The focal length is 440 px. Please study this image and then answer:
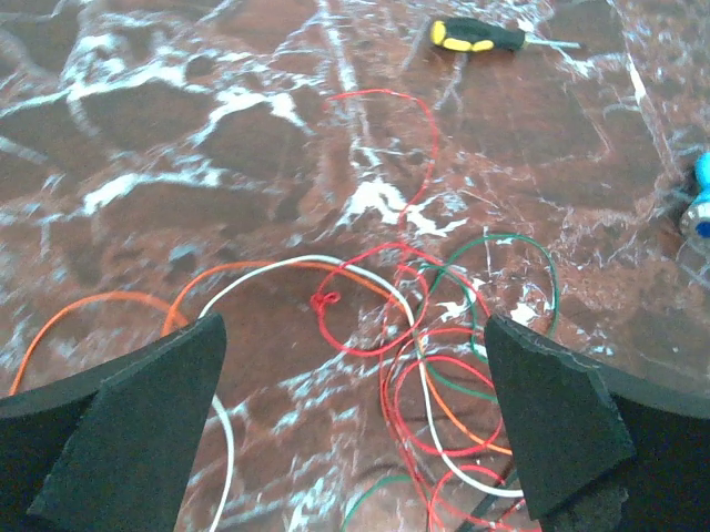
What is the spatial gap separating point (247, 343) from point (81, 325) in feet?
0.310

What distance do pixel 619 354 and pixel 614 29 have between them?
12.34 inches

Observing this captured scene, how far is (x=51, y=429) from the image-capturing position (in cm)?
7.1

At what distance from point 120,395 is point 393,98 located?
0.304 meters

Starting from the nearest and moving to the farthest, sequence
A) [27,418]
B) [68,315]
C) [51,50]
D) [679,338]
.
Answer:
[27,418], [68,315], [51,50], [679,338]

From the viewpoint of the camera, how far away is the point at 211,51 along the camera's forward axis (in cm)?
31.8

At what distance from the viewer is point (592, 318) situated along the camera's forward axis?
0.312m

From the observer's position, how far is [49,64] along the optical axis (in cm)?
29.1

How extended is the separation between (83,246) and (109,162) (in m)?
0.059

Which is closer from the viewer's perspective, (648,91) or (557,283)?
(557,283)

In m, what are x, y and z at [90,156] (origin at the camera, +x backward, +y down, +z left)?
(-0.277, -0.071, 0.172)

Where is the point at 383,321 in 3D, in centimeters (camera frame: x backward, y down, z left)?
(-28.1, 3.5, -1.7)

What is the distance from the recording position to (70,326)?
0.806 ft

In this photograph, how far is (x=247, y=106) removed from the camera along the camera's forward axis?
0.310m

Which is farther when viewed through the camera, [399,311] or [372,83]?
[372,83]

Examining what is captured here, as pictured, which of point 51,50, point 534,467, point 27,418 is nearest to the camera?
point 27,418

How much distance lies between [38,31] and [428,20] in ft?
0.965

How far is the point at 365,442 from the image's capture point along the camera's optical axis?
25.7 cm

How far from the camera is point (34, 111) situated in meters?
0.279

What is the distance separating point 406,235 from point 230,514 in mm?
200

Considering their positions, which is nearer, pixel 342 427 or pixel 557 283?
pixel 342 427

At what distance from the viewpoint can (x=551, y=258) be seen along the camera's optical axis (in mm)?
320

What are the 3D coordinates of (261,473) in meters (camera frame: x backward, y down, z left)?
(-0.242, 0.116, 0.053)
